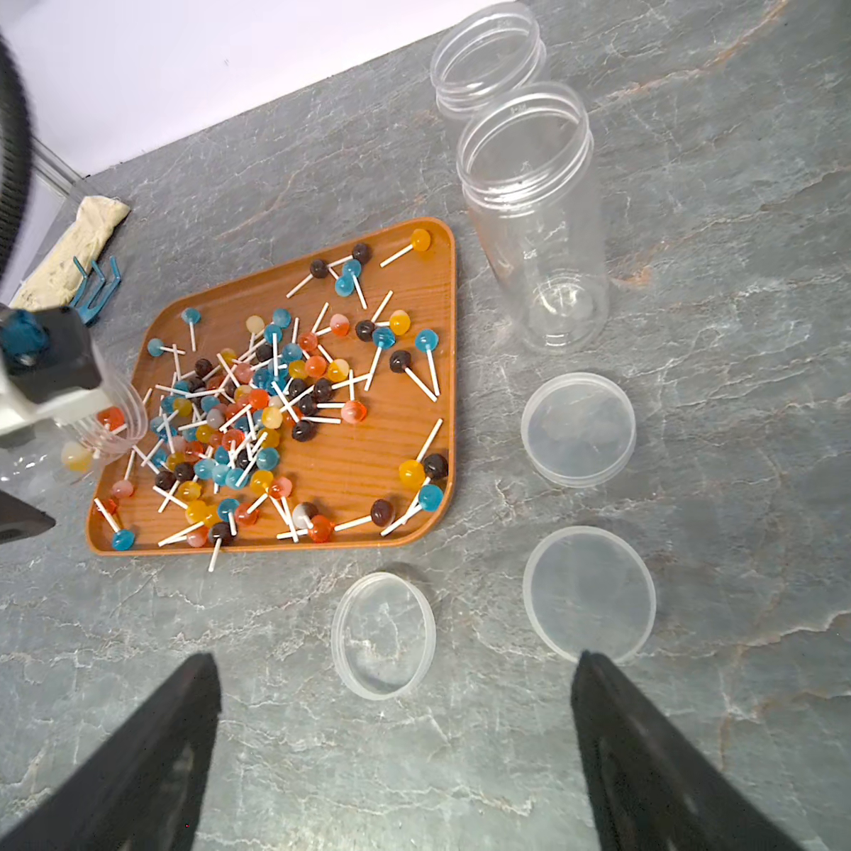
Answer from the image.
**What does the jar at (532, 187) measure across? Measure in centimetres.**
~5.1 centimetres

